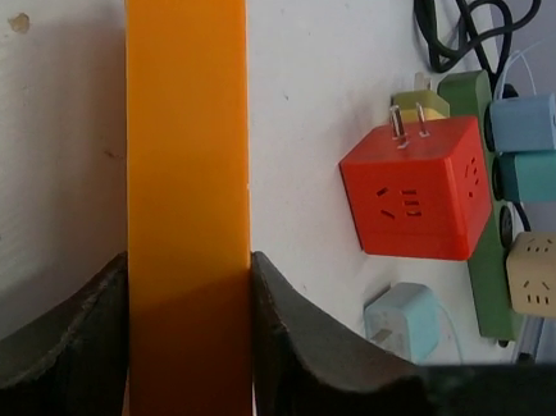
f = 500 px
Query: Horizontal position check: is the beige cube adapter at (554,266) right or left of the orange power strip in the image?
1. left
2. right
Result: 2
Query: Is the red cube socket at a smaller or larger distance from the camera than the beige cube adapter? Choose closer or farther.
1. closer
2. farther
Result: 1
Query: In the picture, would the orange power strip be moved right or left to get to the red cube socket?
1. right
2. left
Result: 1
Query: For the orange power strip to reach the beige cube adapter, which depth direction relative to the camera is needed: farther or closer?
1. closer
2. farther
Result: 2
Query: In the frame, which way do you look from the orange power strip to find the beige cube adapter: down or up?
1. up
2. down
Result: 2
